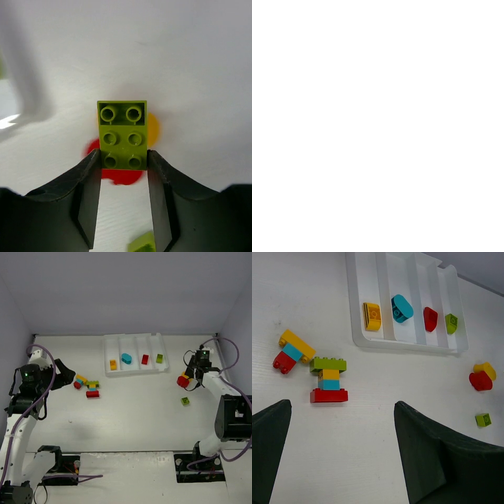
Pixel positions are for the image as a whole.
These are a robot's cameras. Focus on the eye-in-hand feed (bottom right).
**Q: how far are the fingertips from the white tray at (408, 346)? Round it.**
Approximately 37 cm.

